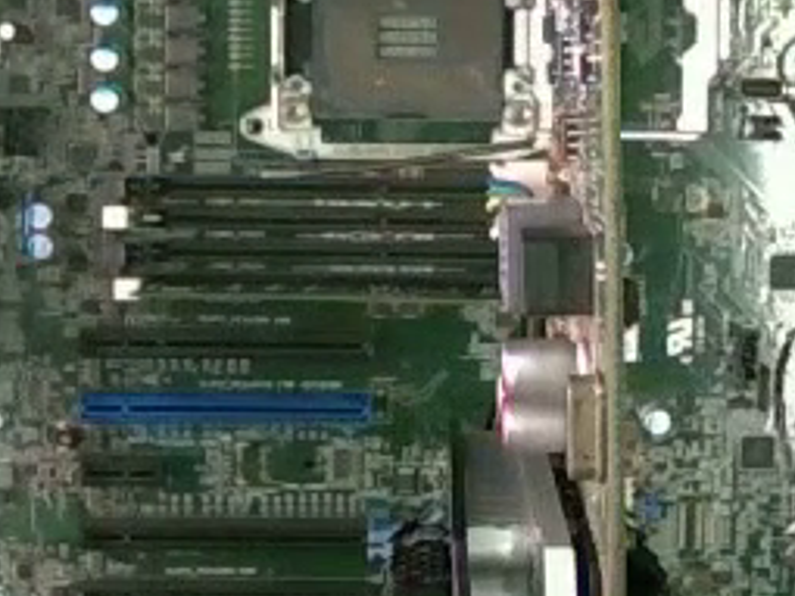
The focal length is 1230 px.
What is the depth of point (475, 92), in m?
0.38
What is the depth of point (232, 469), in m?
0.39
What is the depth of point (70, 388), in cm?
38.6
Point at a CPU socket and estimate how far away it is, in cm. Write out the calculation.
Pixel: (397, 60)
Opposite edges: (269, 35), (512, 35)
Apparent size = 512 − 269 = 243 px
Real size ≈ 7.5 cm
Distance = focal length × real size ÷ apparent size = 1230 × 7.5 ÷ 243 = 38.0 cm
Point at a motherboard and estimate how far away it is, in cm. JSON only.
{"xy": [226, 98], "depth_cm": 38.1}
